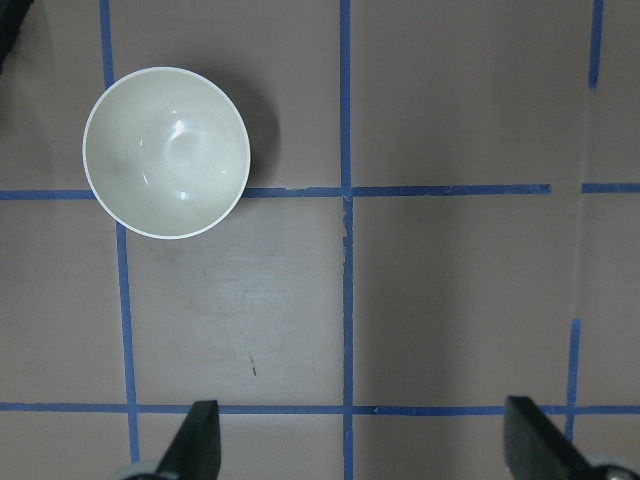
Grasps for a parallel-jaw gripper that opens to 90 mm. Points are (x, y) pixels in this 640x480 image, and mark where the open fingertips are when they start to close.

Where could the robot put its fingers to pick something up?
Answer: [[203, 143], [265, 125]]

